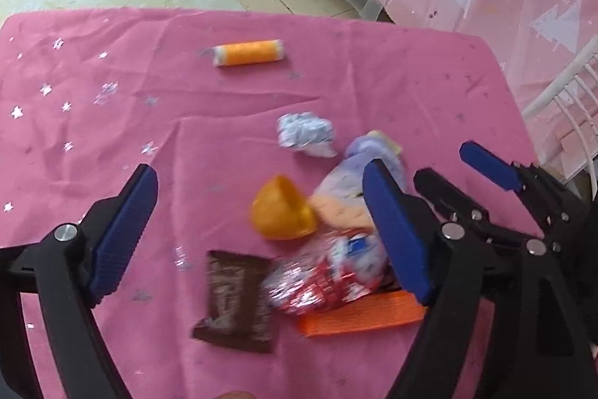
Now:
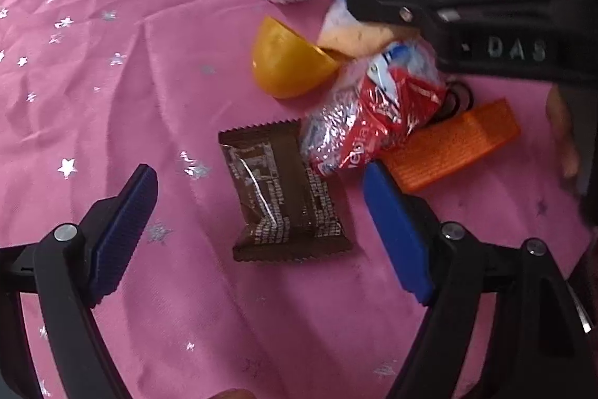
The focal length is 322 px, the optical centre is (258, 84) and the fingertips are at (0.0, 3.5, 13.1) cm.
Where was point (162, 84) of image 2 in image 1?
[178, 187]
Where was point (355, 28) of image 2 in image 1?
[341, 203]
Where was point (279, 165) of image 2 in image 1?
[244, 287]
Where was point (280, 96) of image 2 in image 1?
[263, 235]
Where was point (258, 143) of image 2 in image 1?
[234, 266]
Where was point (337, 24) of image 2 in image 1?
[330, 192]
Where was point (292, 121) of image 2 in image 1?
[264, 259]
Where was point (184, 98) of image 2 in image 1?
[191, 207]
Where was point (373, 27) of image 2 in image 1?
[355, 208]
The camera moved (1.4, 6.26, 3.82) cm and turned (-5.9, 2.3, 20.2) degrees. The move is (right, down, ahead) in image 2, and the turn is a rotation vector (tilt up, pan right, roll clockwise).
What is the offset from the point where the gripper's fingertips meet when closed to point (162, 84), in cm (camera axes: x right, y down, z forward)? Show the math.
In image 1: (178, 187)
Lens distortion: too large to triangulate
Estimated depth ≈ 16.5 cm
Right of the camera ≈ -5.1 cm
Down from the camera ≈ 0.0 cm
From the fingertips = (right, down, depth) - fingertips = (-5.1, 0.0, 16.5) - (0.0, 3.5, 13.1) = (-5.1, -3.5, 3.4) cm
Between the fingers? no
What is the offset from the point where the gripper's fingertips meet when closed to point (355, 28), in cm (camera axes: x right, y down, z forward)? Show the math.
In image 1: (341, 203)
Lens distortion: too large to triangulate
Estimated depth ≈ 15.5 cm
Right of the camera ≈ 4.9 cm
Down from the camera ≈ -2.8 cm
From the fingertips = (right, down, depth) - fingertips = (4.9, -2.8, 15.5) - (0.0, 3.5, 13.1) = (4.9, -6.3, 2.4) cm
Between the fingers? no
